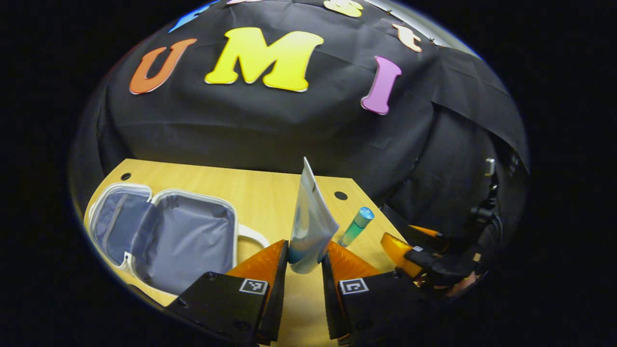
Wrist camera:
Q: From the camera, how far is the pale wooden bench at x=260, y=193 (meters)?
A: 0.442 meters
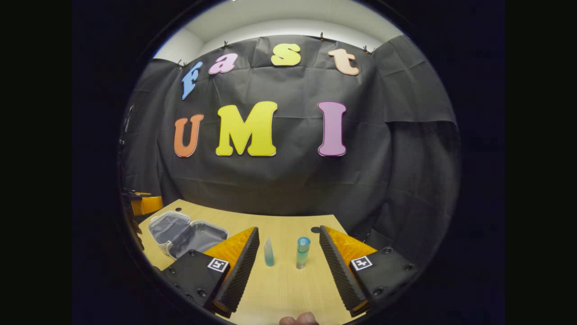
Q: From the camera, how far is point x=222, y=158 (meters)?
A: 0.792 meters
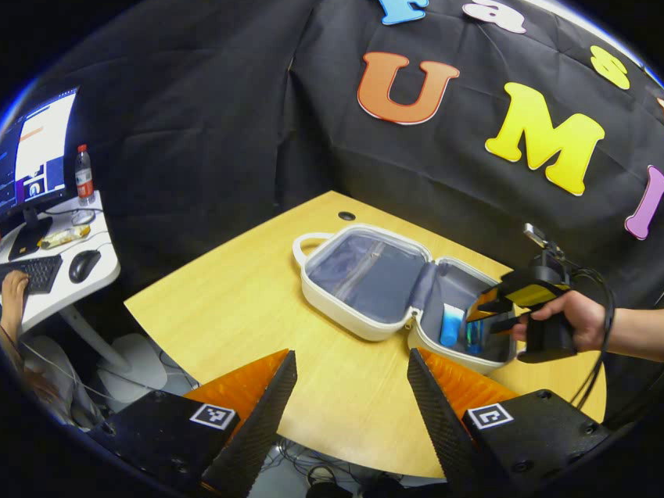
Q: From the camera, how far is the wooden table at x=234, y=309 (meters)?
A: 0.352 meters
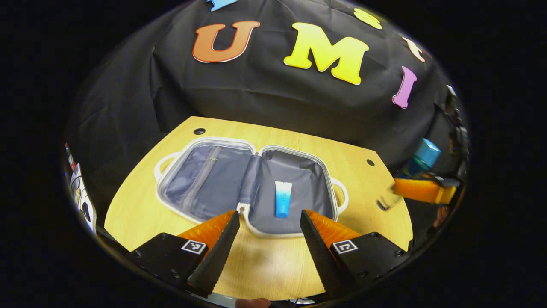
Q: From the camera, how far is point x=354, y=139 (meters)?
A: 0.640 meters
